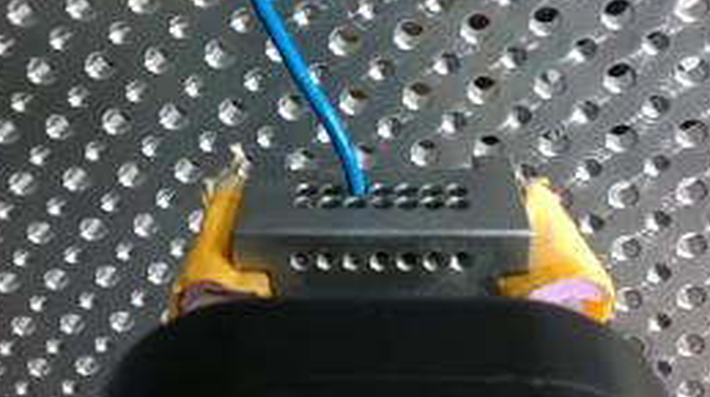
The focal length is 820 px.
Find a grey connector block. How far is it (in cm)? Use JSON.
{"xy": [423, 239], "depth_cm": 12.1}
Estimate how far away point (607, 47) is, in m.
0.241
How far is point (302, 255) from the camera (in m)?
0.125
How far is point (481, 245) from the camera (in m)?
0.121
